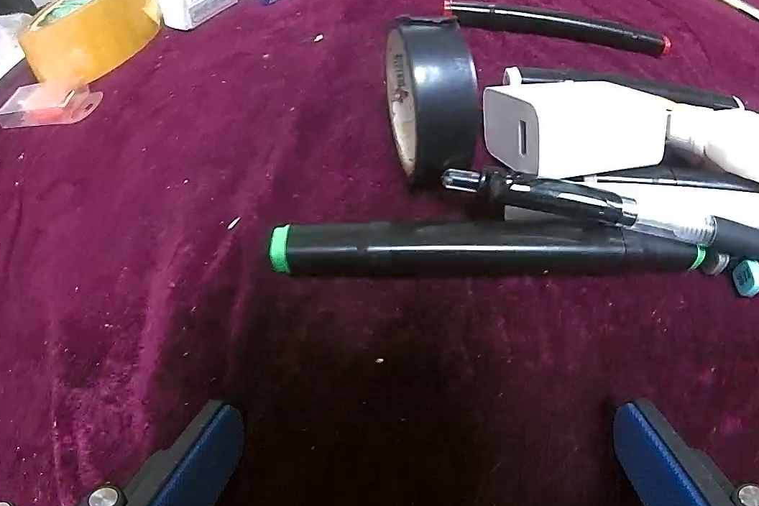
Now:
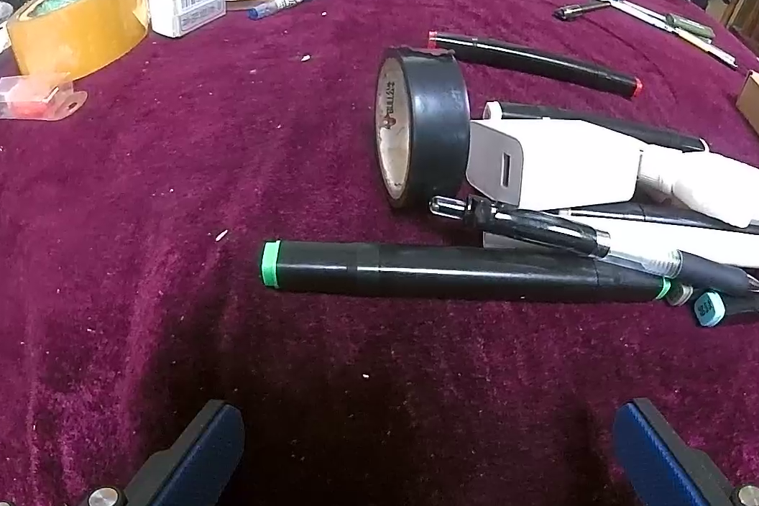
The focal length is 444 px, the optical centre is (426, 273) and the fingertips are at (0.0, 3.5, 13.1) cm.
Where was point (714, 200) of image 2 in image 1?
[750, 161]
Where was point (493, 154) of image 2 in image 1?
[509, 122]
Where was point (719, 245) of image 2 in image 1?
[756, 209]
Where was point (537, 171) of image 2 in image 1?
[554, 137]
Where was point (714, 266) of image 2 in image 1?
[752, 232]
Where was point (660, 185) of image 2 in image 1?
[691, 147]
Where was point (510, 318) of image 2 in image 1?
[533, 295]
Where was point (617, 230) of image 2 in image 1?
[644, 196]
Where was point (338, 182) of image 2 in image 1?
[352, 162]
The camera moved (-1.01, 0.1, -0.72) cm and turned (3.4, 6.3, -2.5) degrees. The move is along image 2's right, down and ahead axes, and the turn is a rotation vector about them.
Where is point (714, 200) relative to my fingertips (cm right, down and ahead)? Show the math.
In image 1: (750, 161)
Lens distortion: too large to triangulate
Depth by eye ~ 15.4 cm
Right of the camera ~ 11.9 cm
Down from the camera ~ -3.0 cm
From the fingertips = (right, down, depth) - fingertips = (11.9, -3.0, 15.4) - (0.0, 3.5, 13.1) = (11.9, -6.5, 2.3) cm
Between the fingers? no
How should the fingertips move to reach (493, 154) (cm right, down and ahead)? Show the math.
In image 1: (509, 122)
Lens distortion: too large to triangulate
Depth by eye ~ 16.0 cm
Right of the camera = (x - centre x) * depth / focal length = (493 - 426) * 16.0 / 444 = 2.4 cm
Down from the camera = (y - centre y) * depth / focal length = (154 - 273) * 16.0 / 444 = -4.3 cm
From the fingertips = (right, down, depth) - fingertips = (2.4, -4.3, 16.0) - (0.0, 3.5, 13.1) = (2.4, -7.8, 2.9) cm
Between the fingers? no
